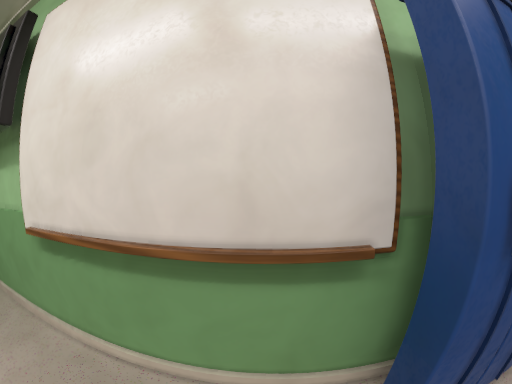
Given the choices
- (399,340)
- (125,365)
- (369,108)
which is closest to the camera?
(369,108)

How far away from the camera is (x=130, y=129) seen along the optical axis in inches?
31.49

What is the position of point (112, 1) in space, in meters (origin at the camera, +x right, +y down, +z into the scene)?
(-0.804, -1.067, 0.740)

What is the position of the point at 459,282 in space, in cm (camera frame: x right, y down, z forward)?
(59.5, 26.4, 42.3)

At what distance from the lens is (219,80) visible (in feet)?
2.463

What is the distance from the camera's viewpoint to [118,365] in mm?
918

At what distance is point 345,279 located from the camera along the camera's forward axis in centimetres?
83.9

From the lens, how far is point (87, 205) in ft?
2.815

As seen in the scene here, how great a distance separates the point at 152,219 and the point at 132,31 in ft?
2.916

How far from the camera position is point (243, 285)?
0.878 m

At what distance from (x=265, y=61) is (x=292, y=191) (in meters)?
0.490

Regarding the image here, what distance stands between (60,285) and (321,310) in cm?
162.5

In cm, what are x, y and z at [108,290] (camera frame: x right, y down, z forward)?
(-80.7, 53.9, 95.8)

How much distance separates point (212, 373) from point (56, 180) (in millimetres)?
1344

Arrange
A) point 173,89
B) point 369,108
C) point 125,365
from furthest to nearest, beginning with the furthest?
point 125,365 > point 173,89 > point 369,108

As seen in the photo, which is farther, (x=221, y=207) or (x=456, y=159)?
(x=221, y=207)

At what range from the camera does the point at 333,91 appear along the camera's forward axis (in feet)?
2.364

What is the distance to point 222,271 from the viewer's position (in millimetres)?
879

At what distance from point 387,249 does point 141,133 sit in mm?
1091

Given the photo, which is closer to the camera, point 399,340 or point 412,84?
point 412,84

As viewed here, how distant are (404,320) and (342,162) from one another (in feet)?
2.926

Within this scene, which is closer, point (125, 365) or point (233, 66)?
point (233, 66)

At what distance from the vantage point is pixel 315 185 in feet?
2.500
